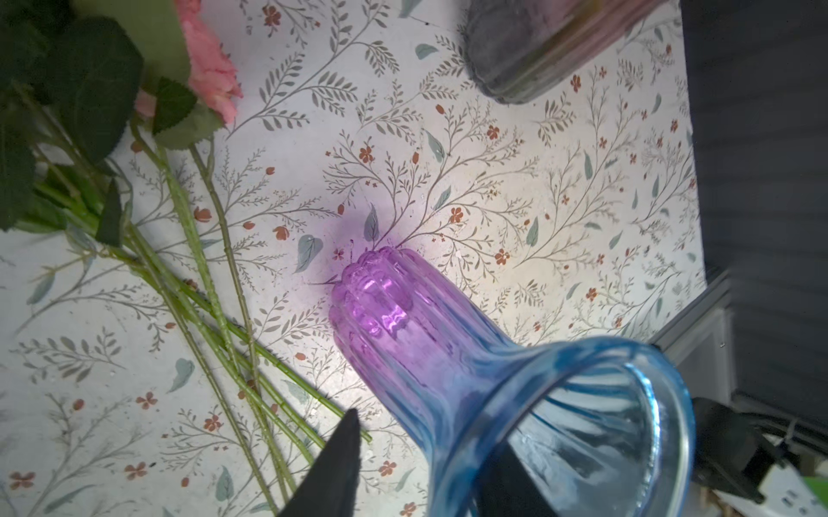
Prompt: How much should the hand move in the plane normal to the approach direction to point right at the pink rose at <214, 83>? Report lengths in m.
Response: You'd move 0.122 m to the left and 0.098 m up.

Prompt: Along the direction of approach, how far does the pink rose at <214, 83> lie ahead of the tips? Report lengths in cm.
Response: I'd say 14.7 cm.

